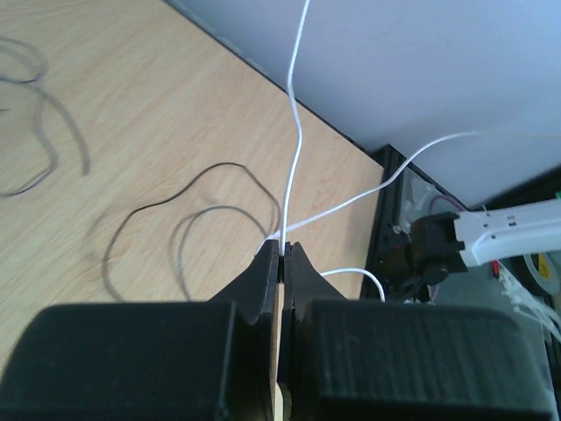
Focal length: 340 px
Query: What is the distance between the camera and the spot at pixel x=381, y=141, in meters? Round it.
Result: 0.77 m
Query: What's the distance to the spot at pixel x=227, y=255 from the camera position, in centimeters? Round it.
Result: 45 cm
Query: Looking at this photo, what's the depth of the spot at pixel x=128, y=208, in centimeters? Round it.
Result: 41 cm
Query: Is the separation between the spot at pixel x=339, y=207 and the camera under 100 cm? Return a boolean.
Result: true
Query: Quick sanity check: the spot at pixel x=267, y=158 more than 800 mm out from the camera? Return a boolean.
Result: false
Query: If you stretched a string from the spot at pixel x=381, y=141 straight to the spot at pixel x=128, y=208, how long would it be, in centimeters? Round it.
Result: 57 cm
